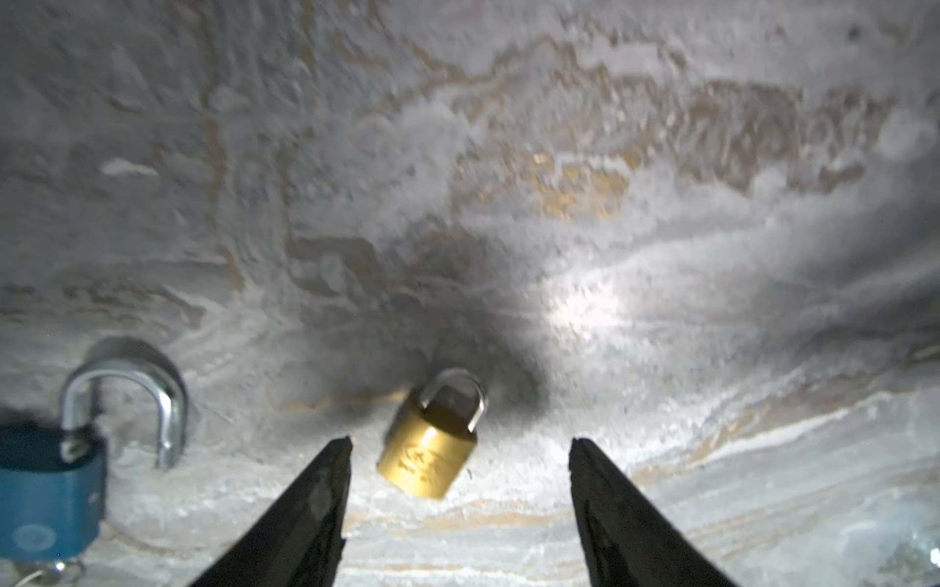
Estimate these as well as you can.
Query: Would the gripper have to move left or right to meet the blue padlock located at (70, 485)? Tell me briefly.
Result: Left, that's it.
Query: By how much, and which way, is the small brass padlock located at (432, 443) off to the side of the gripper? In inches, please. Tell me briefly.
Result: 0.3 inches left, more or less.
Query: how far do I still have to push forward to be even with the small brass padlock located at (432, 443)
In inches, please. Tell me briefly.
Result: Around 0.3 inches to go.
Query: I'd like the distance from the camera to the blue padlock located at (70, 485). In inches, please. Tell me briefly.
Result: Roughly 4.0 inches from the viewpoint.
